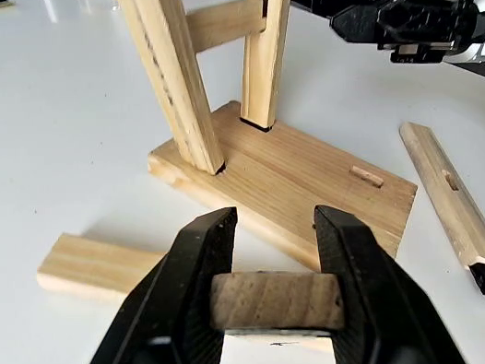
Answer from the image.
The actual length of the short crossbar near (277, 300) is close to three centimetres.
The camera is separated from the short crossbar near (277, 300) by seven centimetres.
